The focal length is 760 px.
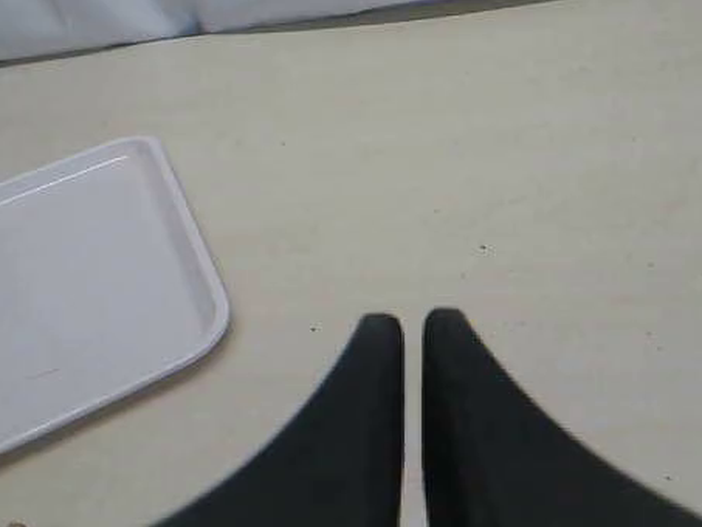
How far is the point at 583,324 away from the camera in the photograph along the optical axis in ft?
1.16

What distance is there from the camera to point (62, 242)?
48.9cm

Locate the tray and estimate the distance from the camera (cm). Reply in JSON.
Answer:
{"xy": [30, 298], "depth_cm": 45.3}

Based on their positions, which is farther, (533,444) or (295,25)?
(295,25)

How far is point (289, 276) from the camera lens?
42.4 centimetres

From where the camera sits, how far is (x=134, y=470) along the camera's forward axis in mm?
348

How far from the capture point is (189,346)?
39.6 centimetres

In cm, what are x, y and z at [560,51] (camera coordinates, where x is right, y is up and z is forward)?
(15.6, 15.7, 55.3)

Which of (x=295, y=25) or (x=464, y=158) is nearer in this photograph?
(x=464, y=158)

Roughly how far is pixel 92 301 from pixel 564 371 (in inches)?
10.25

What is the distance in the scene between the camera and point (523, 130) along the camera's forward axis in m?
0.48

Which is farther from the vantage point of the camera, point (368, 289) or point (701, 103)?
point (701, 103)

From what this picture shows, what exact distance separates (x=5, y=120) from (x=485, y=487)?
67.0 centimetres

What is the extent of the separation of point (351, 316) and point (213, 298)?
7.8 cm

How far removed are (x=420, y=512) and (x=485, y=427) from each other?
0.24 meters

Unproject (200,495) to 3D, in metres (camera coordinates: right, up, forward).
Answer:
(-0.062, -0.095, 0.332)

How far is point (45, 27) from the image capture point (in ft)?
2.31

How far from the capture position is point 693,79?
0.49 m
